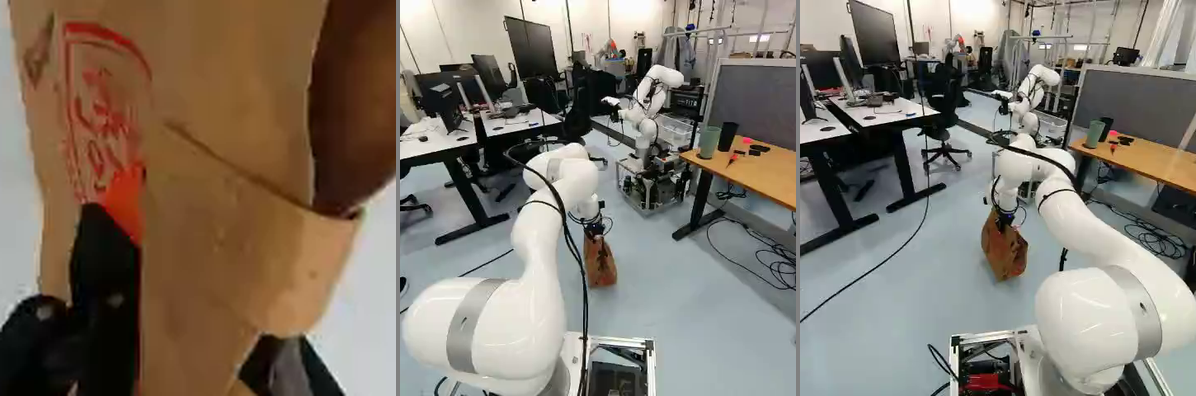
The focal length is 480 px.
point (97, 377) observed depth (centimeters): 12
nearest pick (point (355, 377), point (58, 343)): point (58, 343)
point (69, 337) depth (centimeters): 13
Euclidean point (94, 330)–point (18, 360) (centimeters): 2
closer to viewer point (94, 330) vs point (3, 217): point (94, 330)
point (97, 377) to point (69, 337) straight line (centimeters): 2
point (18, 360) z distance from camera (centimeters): 12
